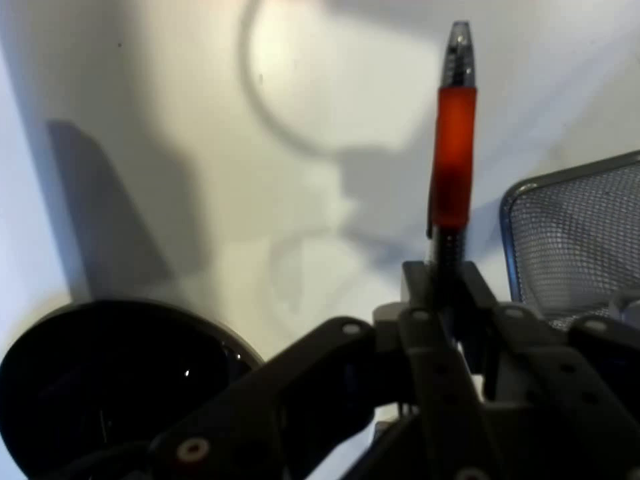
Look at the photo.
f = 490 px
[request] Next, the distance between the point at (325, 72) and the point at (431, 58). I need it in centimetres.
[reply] 5.4 centimetres.
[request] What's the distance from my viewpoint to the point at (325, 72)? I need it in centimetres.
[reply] 25.2 centimetres.
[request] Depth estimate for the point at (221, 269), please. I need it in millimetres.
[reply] 300 millimetres.
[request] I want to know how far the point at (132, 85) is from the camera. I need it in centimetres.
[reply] 25.9 centimetres.
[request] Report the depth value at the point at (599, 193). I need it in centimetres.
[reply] 27.0 centimetres.
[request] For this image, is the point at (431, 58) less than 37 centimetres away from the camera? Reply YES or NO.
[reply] YES.
